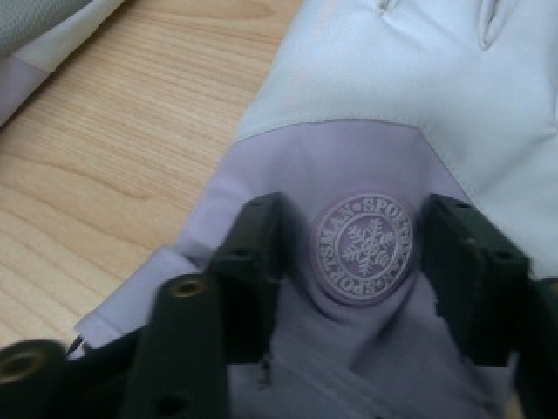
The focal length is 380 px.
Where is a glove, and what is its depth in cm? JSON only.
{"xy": [462, 100], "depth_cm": 9.7}
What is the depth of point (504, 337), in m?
0.07
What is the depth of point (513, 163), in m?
0.09
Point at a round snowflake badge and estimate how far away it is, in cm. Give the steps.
Position in the image: (365, 229)
Edges: (362, 194), (362, 304)
Apparent size = 304 - 194 = 110 px
Physical size ≈ 2.6 cm
Distance from the camera = focal length * physical size / apparent size = 380 * 2.6 / 110 = 9.0 cm
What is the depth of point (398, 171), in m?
0.09
